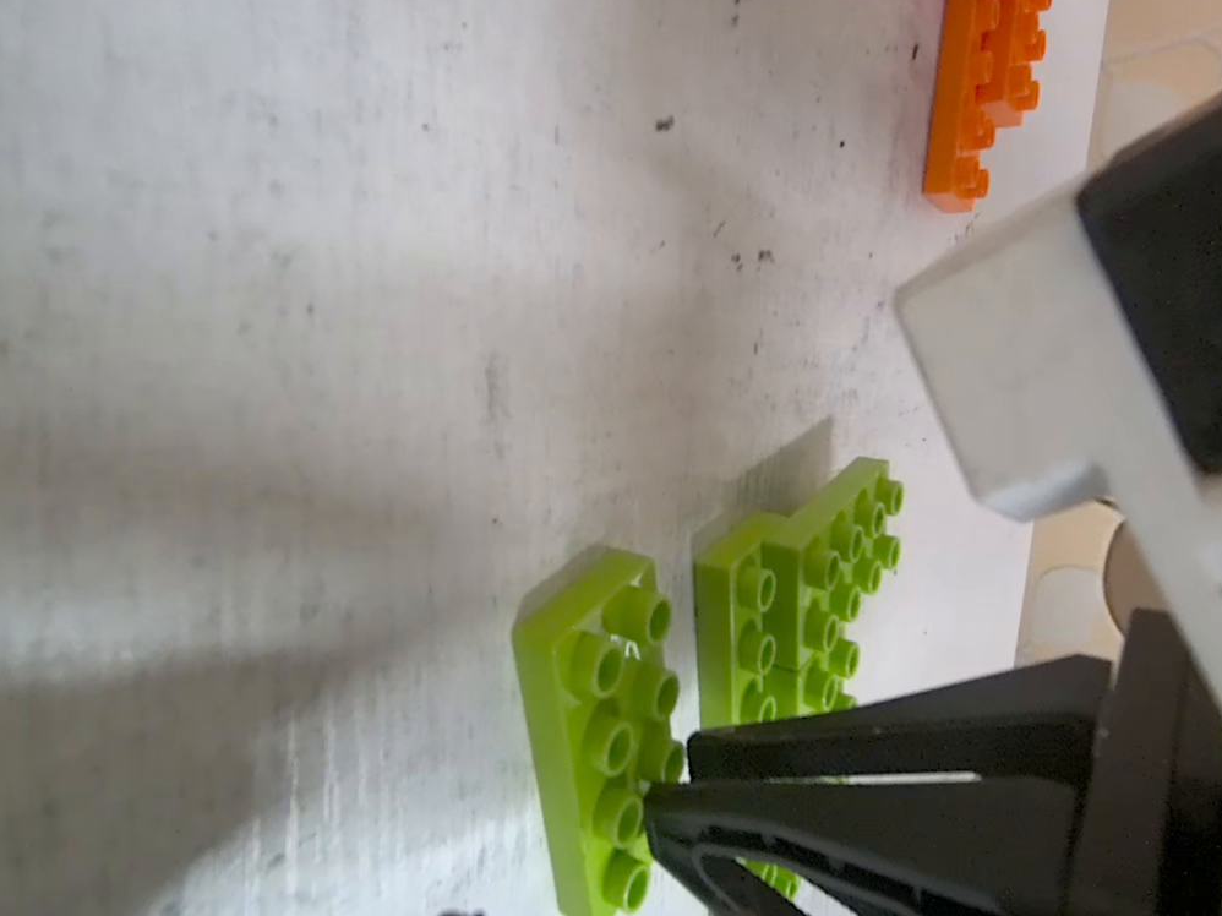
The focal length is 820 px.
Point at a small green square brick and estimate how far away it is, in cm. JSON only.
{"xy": [599, 686], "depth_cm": 14.2}
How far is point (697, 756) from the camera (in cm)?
17.3
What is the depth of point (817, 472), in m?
0.239
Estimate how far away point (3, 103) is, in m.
0.071
